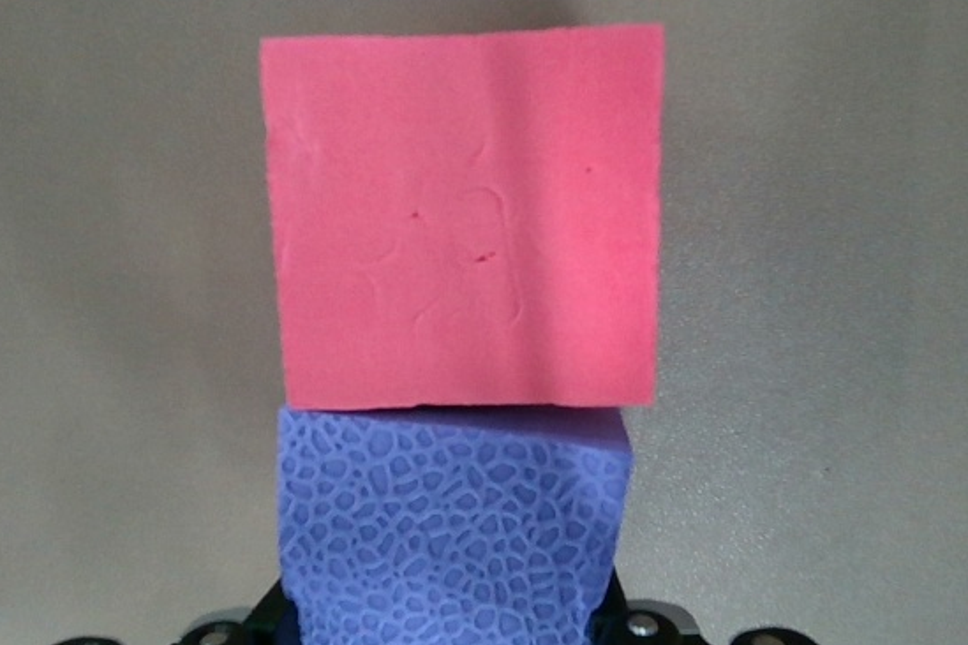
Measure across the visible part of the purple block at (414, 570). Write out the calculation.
Physical size: about 5.7 cm
Edge pixels: (282, 570), (610, 570)
Apparent size = 610 - 282 = 328 px
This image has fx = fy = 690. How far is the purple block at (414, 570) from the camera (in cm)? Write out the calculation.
Depth = focal length * physical size / apparent size = 690 * 5.7 / 328 = 12.0 cm
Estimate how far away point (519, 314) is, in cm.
10.2
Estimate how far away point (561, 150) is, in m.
0.10
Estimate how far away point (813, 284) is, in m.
0.17
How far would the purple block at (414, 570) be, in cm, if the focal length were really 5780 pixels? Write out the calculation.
Depth = focal length * physical size / apparent size = 5780 * 5.7 / 328 = 100.4 cm
